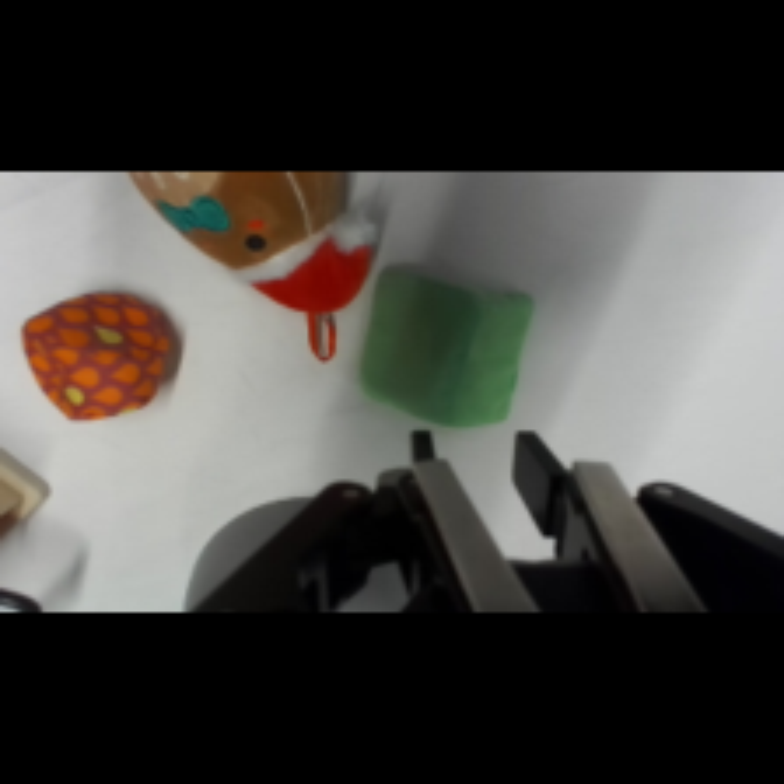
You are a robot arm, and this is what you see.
Operator: After mirroring the image top-to-bottom, is the ball on the left or right side?
Robot: left
Operator: For a narrow frame that holds only half the photo, left or right, which half should go in so the ball is excluded?
Robot: right
Operator: If the green triangle were nudged slightly leftward in the image, would it get farther sideways from the red-and-tan toy?
Robot: no
Operator: With pixel x growing to the right, is the x of the red-and-tan toy minus the x of the green triangle positive or negative?
Robot: negative
